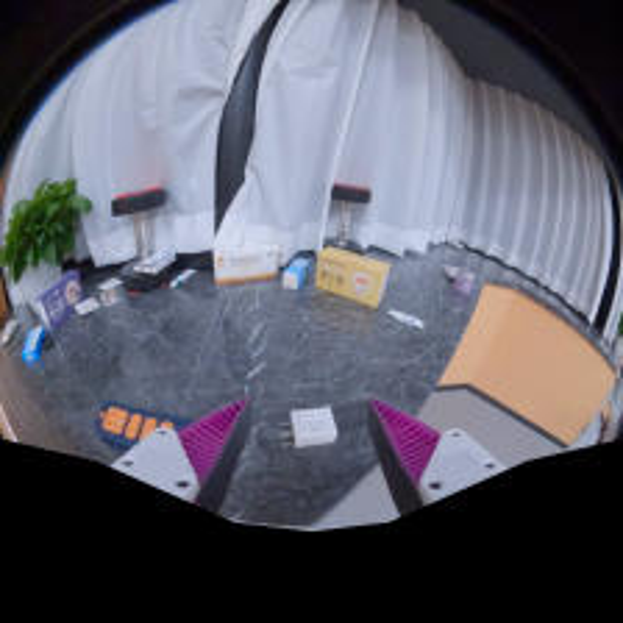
Which one's further back, the surface at column 271, row 146 or the surface at column 504, row 215? Answer: surface at column 504, row 215
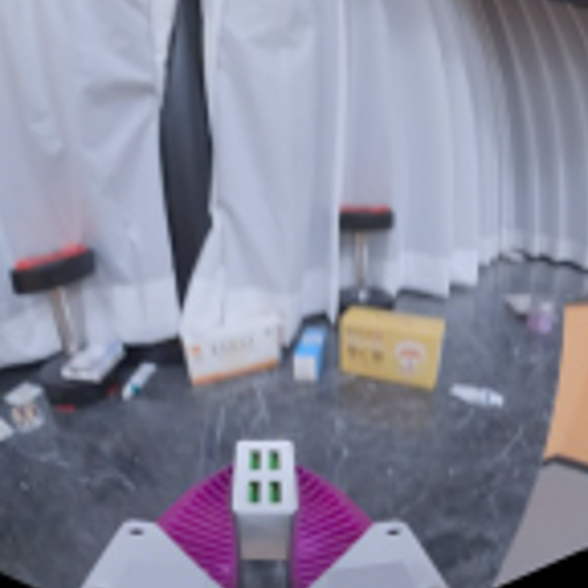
Which one's further back, the surface at column 475, row 173 or the surface at column 189, row 189? Answer: surface at column 475, row 173
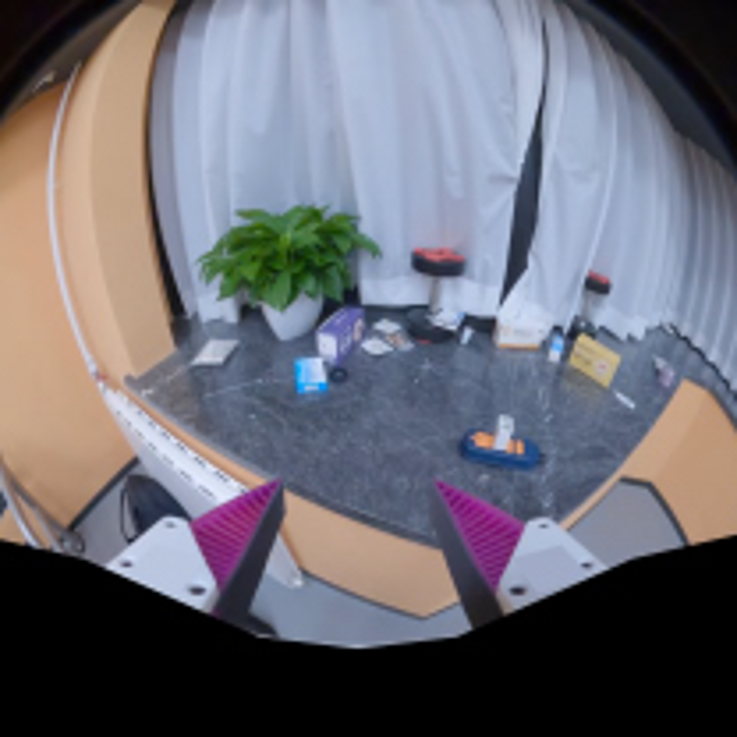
Which one's further back, the surface at column 345, row 154 or the surface at column 171, row 299? Answer: surface at column 171, row 299
